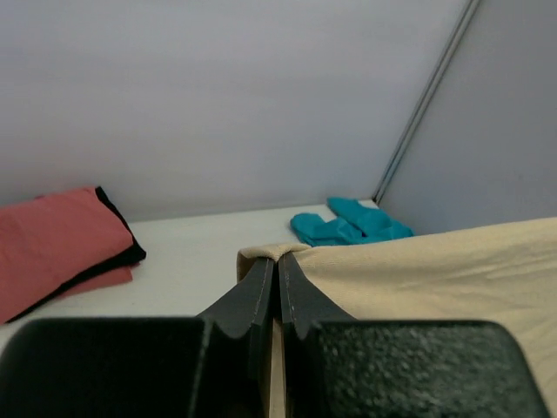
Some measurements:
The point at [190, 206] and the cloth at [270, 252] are 87.8 centimeters apart.
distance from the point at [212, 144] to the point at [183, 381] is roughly 87.8 centimeters
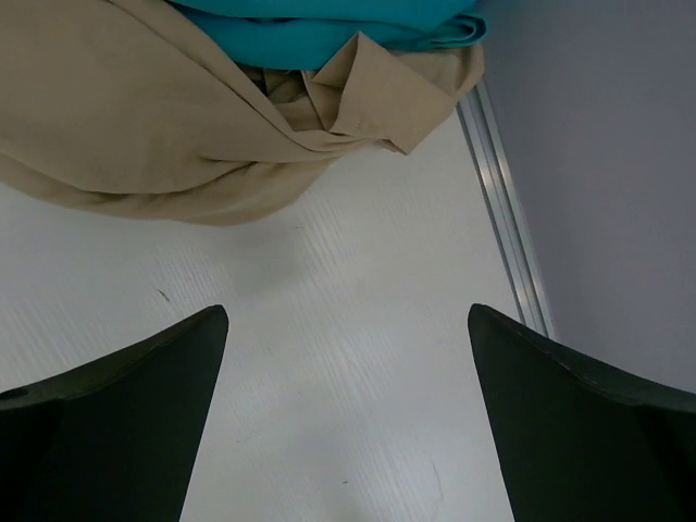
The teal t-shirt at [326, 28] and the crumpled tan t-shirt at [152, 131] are 13.6 centimeters apart.
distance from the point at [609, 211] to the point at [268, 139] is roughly 28.7 centimeters
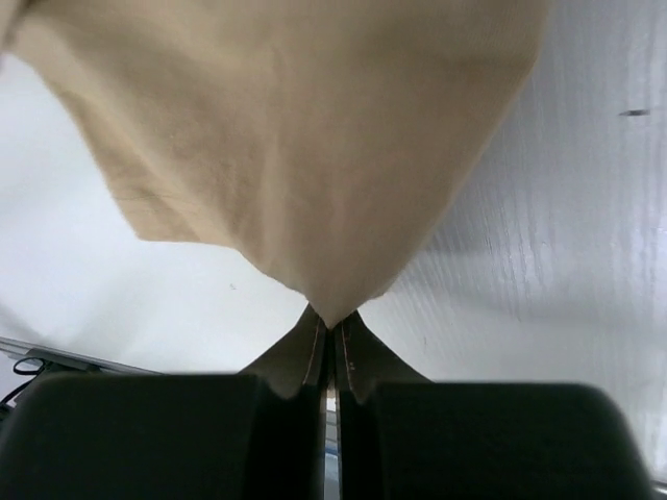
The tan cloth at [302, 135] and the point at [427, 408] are 11.7 centimeters apart.
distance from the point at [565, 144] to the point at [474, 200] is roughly 2.9 centimeters
